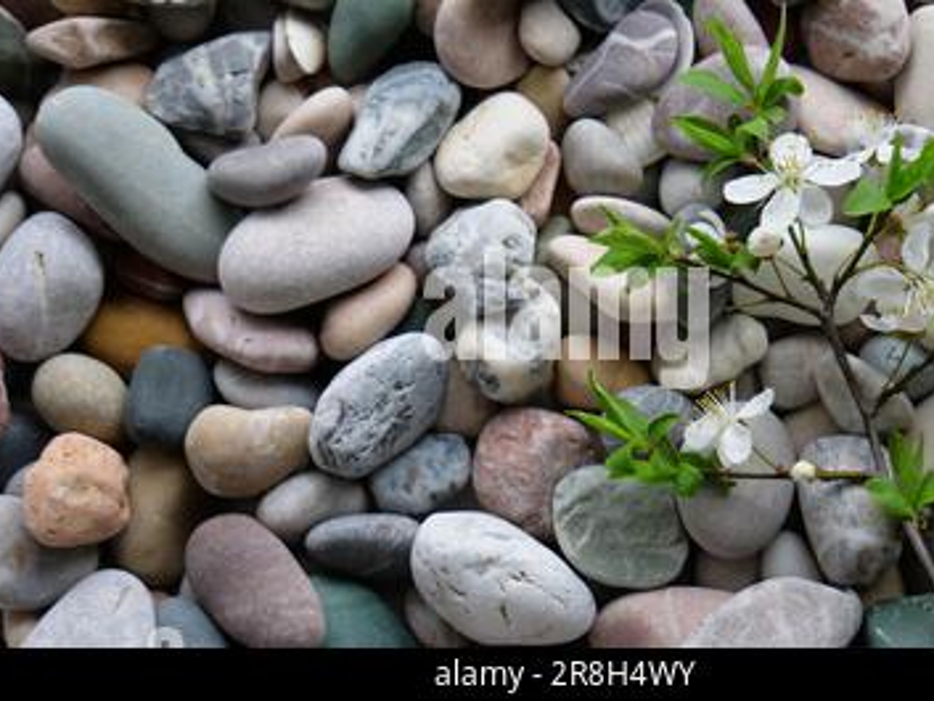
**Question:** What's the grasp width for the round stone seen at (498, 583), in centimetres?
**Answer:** 2.5 cm

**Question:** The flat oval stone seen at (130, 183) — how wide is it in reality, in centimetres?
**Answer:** 2.3 cm

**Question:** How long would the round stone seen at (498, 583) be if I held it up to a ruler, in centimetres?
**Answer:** 4.1 cm

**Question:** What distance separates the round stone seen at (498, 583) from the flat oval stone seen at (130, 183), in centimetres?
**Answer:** 11.7 cm

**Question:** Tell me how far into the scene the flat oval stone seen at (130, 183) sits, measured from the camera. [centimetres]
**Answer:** 44.7 cm

